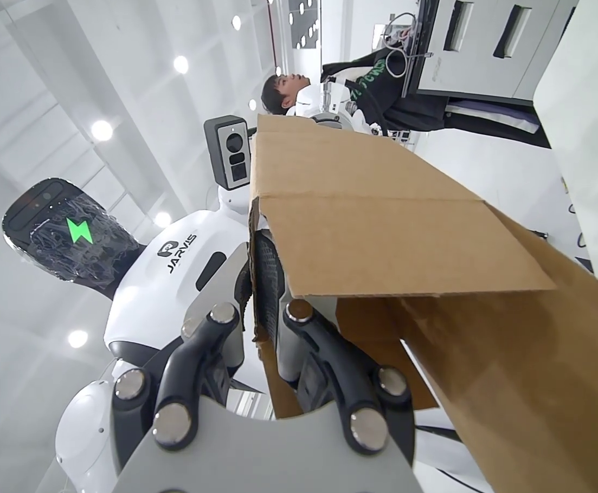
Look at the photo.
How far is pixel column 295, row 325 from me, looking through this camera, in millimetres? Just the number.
81
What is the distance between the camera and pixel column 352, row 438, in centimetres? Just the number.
5.5
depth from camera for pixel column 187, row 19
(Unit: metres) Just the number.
3.451
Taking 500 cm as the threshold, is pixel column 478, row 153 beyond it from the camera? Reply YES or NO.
NO
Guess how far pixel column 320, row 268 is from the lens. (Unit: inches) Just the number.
3.1
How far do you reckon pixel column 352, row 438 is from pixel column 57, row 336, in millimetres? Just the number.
3810
